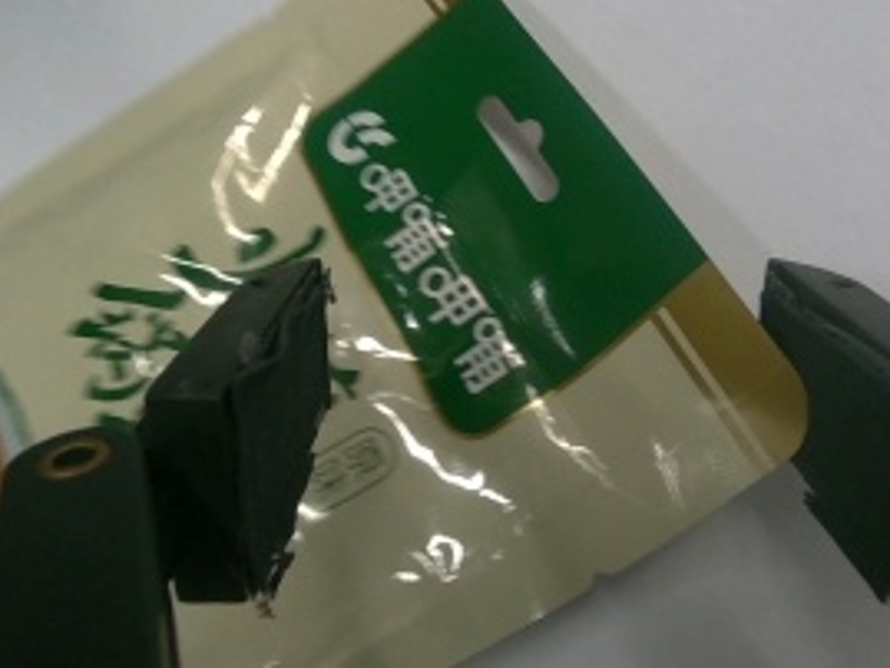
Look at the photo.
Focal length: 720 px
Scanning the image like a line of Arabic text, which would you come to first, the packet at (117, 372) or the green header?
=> The green header
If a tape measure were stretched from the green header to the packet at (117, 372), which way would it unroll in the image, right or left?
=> Left
